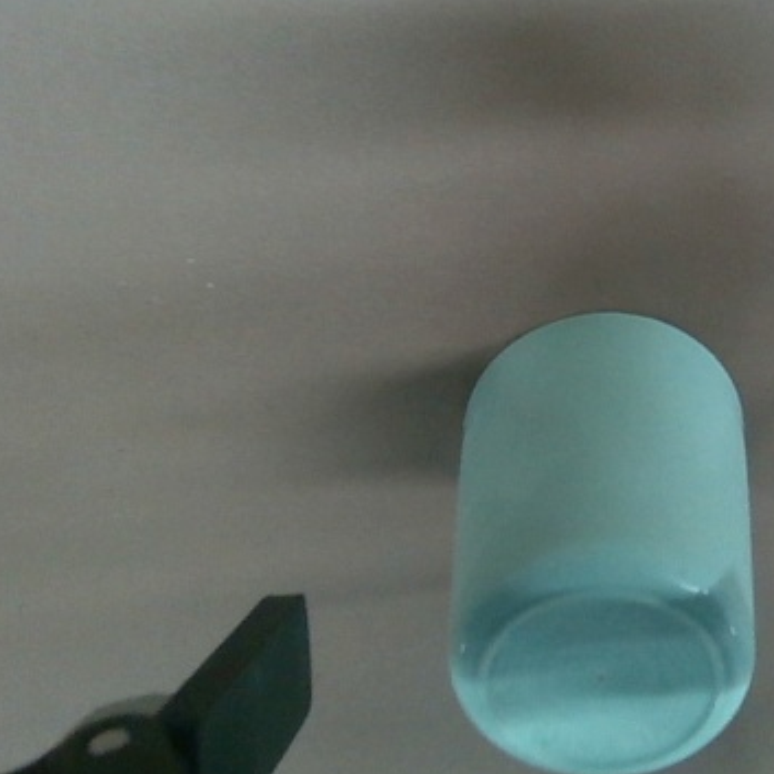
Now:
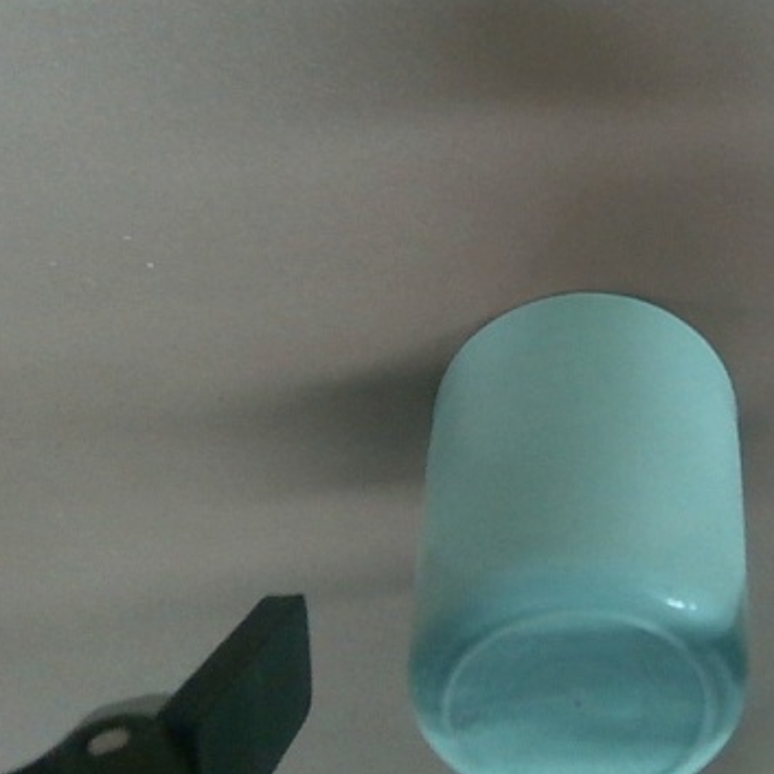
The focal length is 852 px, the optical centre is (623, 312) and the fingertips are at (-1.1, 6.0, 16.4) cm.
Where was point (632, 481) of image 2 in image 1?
[648, 481]
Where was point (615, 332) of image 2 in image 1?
[632, 348]
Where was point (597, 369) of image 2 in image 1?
[616, 382]
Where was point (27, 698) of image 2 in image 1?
[69, 682]
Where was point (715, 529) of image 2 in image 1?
[724, 524]
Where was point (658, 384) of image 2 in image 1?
[671, 395]
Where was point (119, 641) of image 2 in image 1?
[160, 627]
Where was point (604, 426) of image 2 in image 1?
[622, 433]
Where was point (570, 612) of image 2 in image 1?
[594, 596]
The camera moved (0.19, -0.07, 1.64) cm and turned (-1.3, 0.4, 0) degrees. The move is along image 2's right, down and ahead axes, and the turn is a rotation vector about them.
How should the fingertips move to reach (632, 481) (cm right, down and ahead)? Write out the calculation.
Match in image 1: (648, 481)
Lens distortion: small
With the camera's turn undone = (648, 481) rotated by (1.3, -0.4, 0) degrees = (642, 461)
Disparity in y = 461 − 481 = -20 px
Pixels from centre = 461 − 312 = 149 px
Depth = (focal length × move down − pixels from centre × move ahead) / disparity = (852 × (-0.07) − 149 × 1.64) / (-20) = (-59.64 − 244.36) / (-20) = -304 / (-20) = 15.2 cm
Right of the camera = (x − centre x) × depth / focal length = (632 − 623) × 15.2 / 852 = 0.2 cm
Down from the camera = (y − centre y) × depth / focal length = (481 − 312) × 15.2 / 852 = 3.0 cm
From the fingertips = (right, down, depth) − fingertips = (0.2, 3.0, 15.2) − (-1.1, 6.0, 16.4) = (1.3, -3.0, -1.2) cm
Would the fingertips close on that exact spot? no
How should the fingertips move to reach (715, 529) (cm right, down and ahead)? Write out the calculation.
Match in image 1: (724, 524)
Lens distortion: small
With the camera's turn undone = (724, 524) rotated by (1.3, -0.4, 0) degrees = (717, 503)
Disparity in y = 503 − 529 = -26 px
Pixels from centre = 503 − 312 = 191 px
Depth = (focal length × move down − pixels from centre × move ahead) / disparity = (852 × (-0.07) − 191 × 1.64) / (-26) = (-59.64 − 313.24) / (-26) = -372.88 / (-26) = 14.3 cm
Right of the camera = (x − centre x) × depth / focal length = (715 − 623) × 14.3 / 852 = 1.5 cm
Down from the camera = (y − centre y) × depth / focal length = (529 − 312) × 14.3 / 852 = 3.6 cm
From the fingertips = (right, down, depth) − fingertips = (1.5, 3.6, 14.3) − (-1.1, 6.0, 16.4) = (2.6, -2.4, -2.1) cm
Would the fingertips close on that exact spot? no
